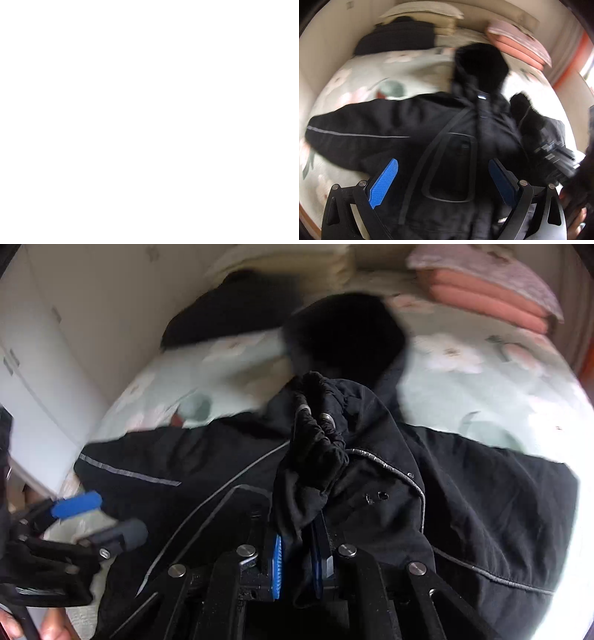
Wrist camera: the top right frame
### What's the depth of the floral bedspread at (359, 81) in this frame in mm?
371

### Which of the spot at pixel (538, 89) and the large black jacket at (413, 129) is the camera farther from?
spot at pixel (538, 89)

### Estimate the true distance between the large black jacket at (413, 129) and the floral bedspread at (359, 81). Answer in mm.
363

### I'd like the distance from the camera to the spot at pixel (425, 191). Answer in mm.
204

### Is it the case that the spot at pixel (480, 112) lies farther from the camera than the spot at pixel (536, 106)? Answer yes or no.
No.

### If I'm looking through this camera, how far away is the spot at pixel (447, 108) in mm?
315

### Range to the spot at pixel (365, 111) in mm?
285

